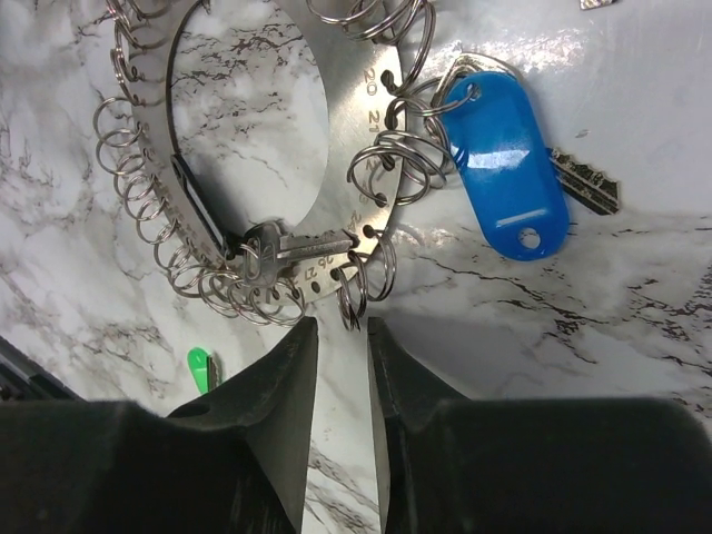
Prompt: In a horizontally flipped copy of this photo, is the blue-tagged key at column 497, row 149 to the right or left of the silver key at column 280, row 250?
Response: left

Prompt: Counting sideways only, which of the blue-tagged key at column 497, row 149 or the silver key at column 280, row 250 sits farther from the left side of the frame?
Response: the blue-tagged key

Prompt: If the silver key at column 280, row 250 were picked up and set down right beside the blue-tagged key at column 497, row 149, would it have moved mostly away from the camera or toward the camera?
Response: toward the camera

